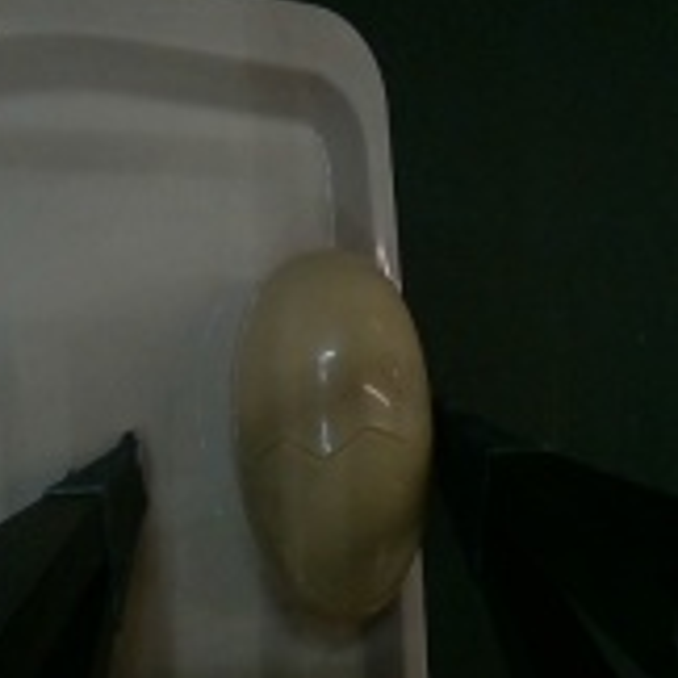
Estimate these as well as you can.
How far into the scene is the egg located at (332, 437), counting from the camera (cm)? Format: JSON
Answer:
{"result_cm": 13.7}
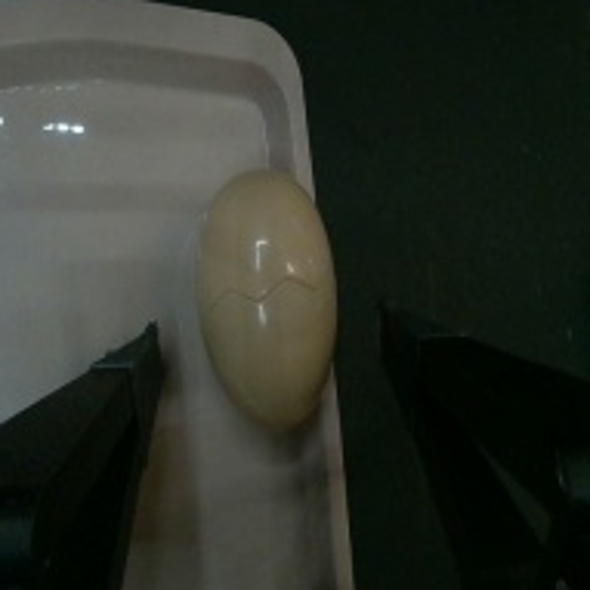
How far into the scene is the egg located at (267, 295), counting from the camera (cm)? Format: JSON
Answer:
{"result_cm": 14.7}
